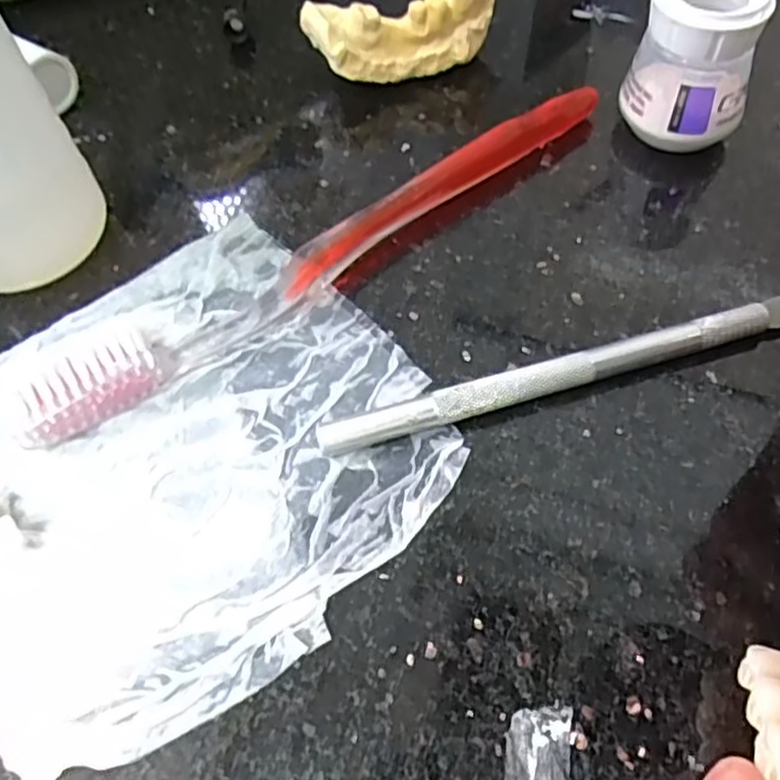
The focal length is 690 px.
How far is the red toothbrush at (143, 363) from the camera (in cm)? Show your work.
Edges: (11, 400), (595, 108)
Actual span across the line of sight ≈ 18.2 cm
Span in pixels = √((595 − 11)² + (400 − 108)²) = 653 px
Distance = focal length × actual span / span in pixels = 690 × 18.2 / 653 = 19.2 cm
